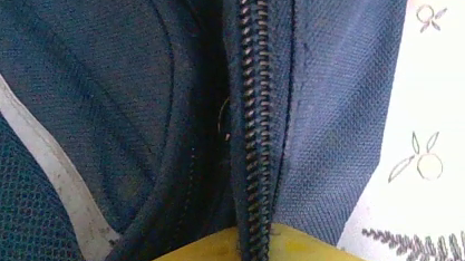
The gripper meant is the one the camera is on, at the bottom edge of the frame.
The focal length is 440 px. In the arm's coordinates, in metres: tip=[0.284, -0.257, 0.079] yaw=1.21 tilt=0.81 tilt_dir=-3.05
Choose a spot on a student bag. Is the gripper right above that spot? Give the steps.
Student bag: at (57, 23)
Where the gripper would land: (314, 237)
Error right in the image ≈ -0.053 m
Error up in the image ≈ 0.057 m
Image right, in the arm's axes = (cos(yaw), sin(yaw)) = (cos(1.21), sin(1.21)) = (0.353, 0.936)
Image up, in the arm's axes = (-sin(yaw), cos(yaw)) = (-0.936, 0.353)
Move = error right * image right + error up * image up = -0.053 * (0.353, 0.936) + 0.057 * (-0.936, 0.353) = (-0.072, -0.029) m
New position = tip + move = (0.284, -0.257) + (-0.072, -0.029) = (0.212, -0.286) m
Length of the move = sqrt((-0.072)^2 + (-0.029)^2) = 0.078 m
Lined up (within 0.02 m)? 0.078 >= 0.02, so no
